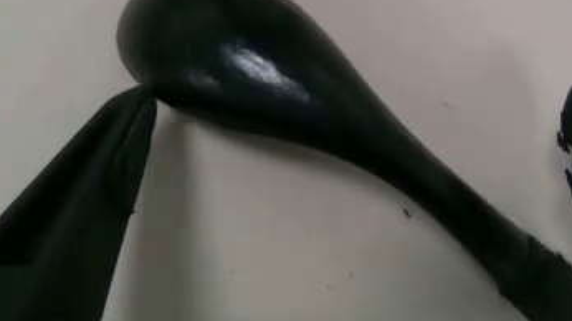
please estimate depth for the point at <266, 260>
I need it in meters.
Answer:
0.132 meters.
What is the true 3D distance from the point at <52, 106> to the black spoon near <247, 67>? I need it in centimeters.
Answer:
5.8 centimeters.
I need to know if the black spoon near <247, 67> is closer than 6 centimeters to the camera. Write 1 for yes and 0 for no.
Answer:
0
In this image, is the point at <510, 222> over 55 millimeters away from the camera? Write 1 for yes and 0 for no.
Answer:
1
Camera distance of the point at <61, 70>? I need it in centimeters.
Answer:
14.1 centimeters.
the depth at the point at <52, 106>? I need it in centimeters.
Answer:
13.9 centimeters.
